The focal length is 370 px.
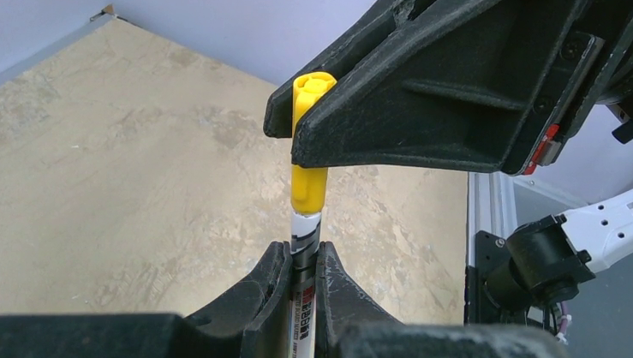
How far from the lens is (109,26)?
65.8 centimetres

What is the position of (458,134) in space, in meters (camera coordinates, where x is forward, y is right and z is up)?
(0.131, 0.051, 0.016)

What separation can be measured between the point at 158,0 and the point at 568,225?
73.1 cm

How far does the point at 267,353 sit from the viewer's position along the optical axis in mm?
66

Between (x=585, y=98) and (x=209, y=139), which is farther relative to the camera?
(x=209, y=139)

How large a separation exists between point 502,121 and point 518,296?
0.413m

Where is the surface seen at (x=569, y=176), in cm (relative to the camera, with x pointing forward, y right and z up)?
(67.8, 47.6, 0.6)

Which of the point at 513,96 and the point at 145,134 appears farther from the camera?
the point at 145,134

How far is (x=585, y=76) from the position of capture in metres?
0.119

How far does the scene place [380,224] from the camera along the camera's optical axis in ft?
1.775

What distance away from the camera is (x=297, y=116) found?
10.1cm

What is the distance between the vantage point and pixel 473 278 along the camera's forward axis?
0.513 m

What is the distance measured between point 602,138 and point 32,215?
0.834 m

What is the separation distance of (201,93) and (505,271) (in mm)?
526

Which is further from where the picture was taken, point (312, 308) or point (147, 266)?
point (147, 266)

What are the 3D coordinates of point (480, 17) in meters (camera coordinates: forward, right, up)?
(0.109, 0.049, 0.048)

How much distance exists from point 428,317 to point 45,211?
0.474 meters

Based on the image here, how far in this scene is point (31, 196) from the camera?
42.5 cm

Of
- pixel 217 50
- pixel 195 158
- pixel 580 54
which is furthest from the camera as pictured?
pixel 217 50

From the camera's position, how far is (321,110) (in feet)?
0.316

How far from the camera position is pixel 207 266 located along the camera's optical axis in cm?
42.9

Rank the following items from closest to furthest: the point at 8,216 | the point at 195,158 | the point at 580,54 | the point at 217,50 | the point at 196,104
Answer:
the point at 580,54 → the point at 8,216 → the point at 195,158 → the point at 196,104 → the point at 217,50
